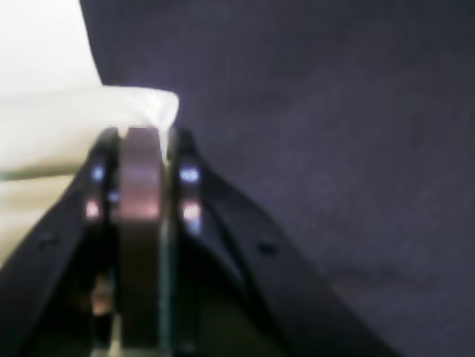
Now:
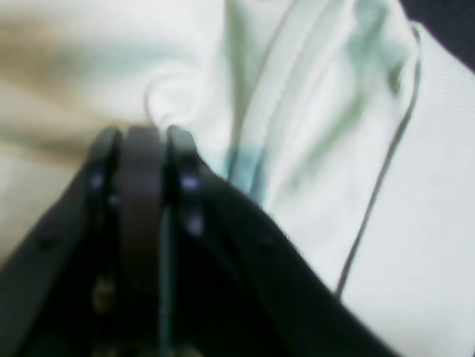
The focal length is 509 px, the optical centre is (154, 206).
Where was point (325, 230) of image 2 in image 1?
out of view
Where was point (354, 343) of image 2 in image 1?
on the gripper
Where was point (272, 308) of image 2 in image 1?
on the gripper
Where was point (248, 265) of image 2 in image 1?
on the gripper
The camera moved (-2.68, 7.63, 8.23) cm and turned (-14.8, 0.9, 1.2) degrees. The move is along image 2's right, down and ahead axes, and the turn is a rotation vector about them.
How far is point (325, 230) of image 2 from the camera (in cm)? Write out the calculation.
Same point in image 1: out of view, so can't triangulate
Estimated depth ≈ 11.4 cm
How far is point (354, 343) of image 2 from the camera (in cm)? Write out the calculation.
Same point in image 1: it moves with the camera, so can't triangulate
Estimated depth ≈ 6.5 cm
